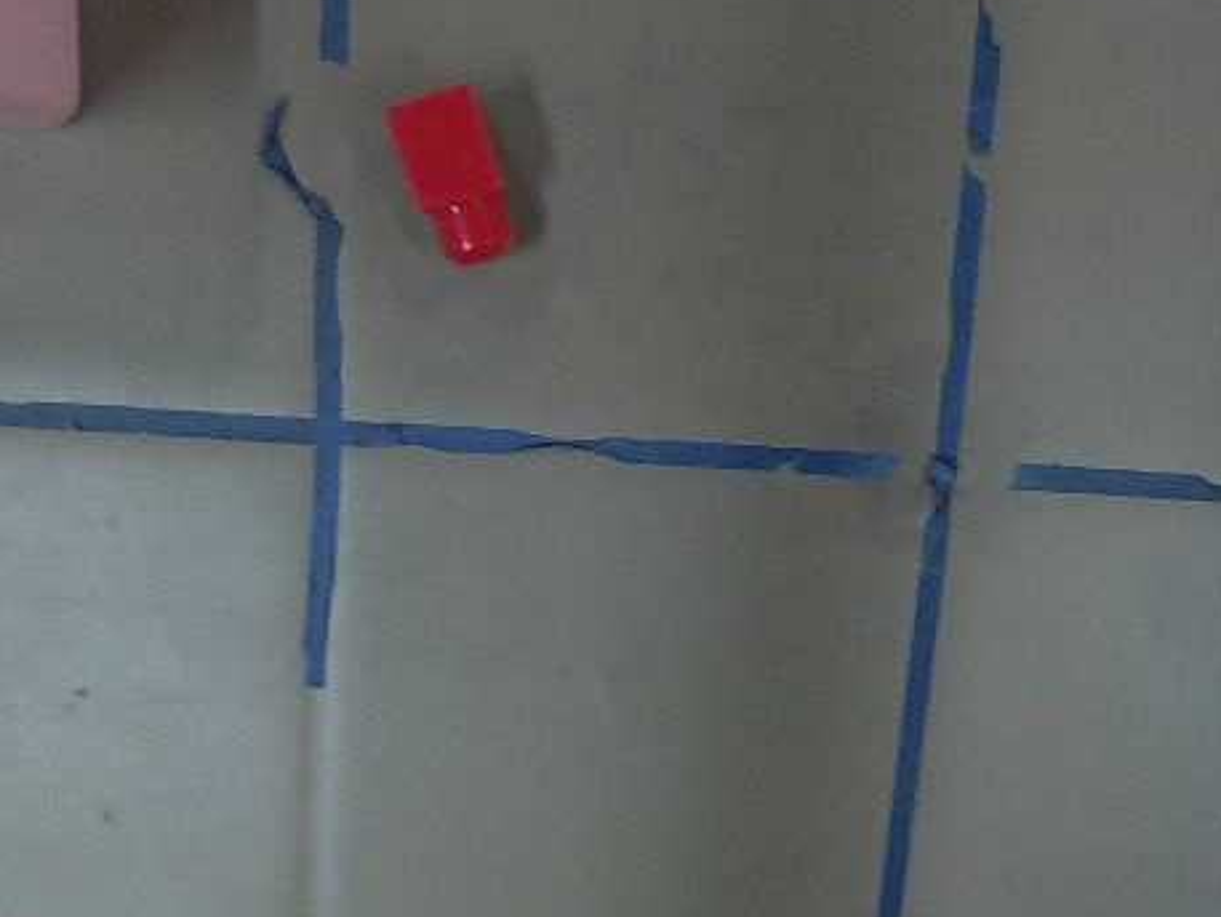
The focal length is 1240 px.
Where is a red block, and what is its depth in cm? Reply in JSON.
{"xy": [441, 129], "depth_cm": 42.7}
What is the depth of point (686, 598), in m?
0.494
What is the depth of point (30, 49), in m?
0.405
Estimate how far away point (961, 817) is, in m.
0.515
